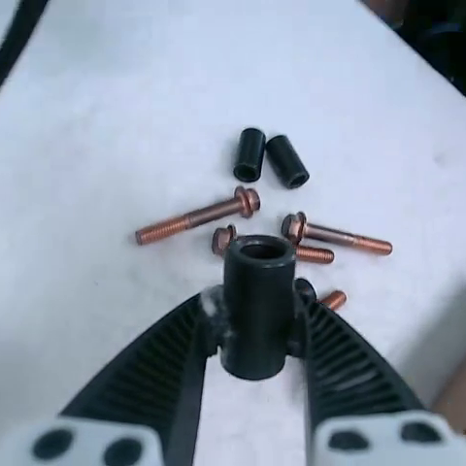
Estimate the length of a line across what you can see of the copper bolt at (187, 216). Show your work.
Actual size ≈ 7.0 cm
Edge pixels: (142, 228), (258, 198)
Size in pixels = √((258 − 142)² + (228 − 198)²) = 120 px
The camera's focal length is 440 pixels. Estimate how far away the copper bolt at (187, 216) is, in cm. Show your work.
Distance from the camera = focal length × actual size ÷ size in pixels = 440 × 7.0 ÷ 120 = 25.7 cm
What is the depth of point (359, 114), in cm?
36.1
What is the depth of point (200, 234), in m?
0.26
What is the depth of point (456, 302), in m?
0.28
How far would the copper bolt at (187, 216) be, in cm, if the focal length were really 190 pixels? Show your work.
Distance from the camera = focal length × actual size ÷ size in pixels = 190 × 7.0 ÷ 120 = 11.1 cm
